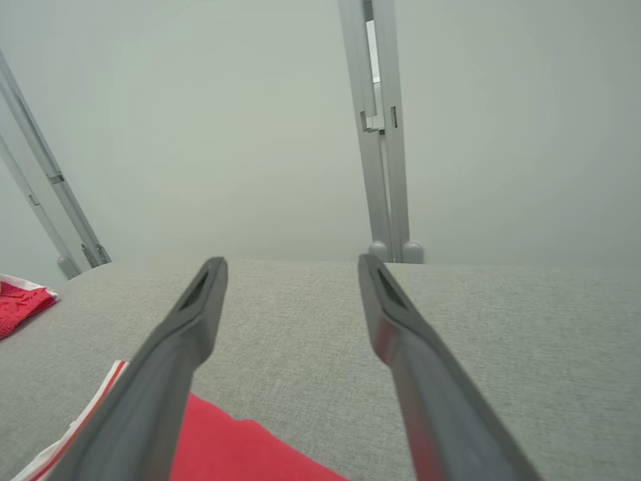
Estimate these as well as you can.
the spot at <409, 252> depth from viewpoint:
68.7 cm.
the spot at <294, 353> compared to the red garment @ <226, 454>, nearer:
The red garment @ <226, 454>.
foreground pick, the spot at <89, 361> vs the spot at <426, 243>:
The spot at <89, 361>.
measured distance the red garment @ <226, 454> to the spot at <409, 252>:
55.9 cm.
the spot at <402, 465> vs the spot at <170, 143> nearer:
The spot at <402, 465>.
